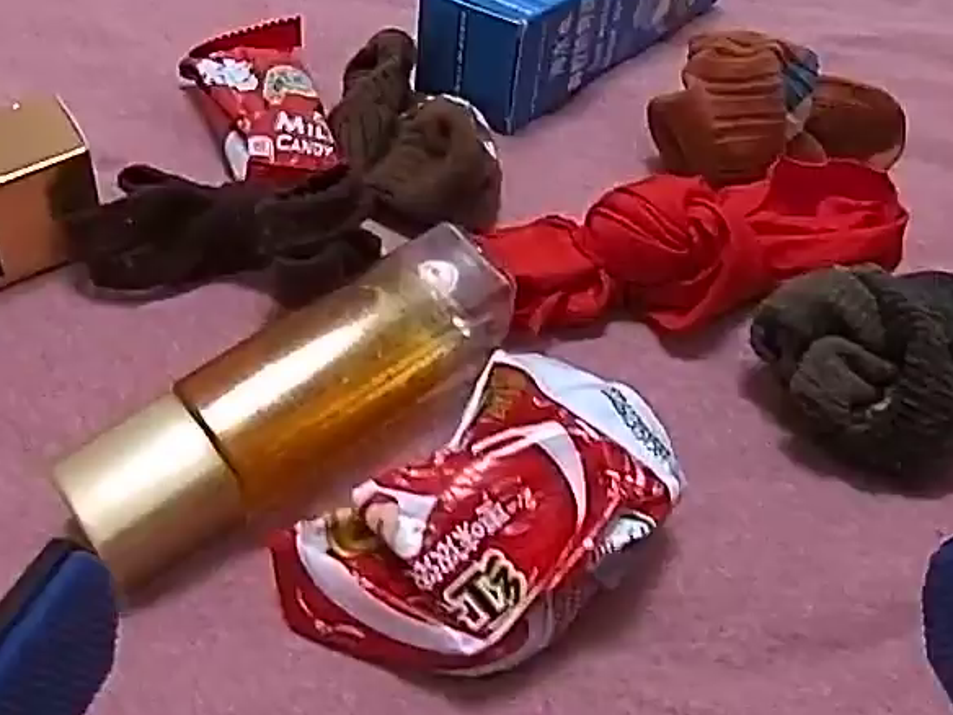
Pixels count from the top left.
Of the statements the red candy wrapper @ [263, 106] is nearer or the crumpled red snack wrapper @ [475, 539] is nearer, regarding closeness to the lens, which one holds?
=> the crumpled red snack wrapper is nearer
Scanning this image left to right, as in English, would you reach the red candy wrapper @ [263, 106] before or after the centre?
=> before
To move the view from the gold bottle @ [286, 402] over to the crumpled red snack wrapper @ [475, 539], should the camera pan right or left?
=> right
If the red candy wrapper @ [263, 106] were moved to exactly where the crumpled red snack wrapper @ [475, 539] is, would it look smaller in the photo?
=> no
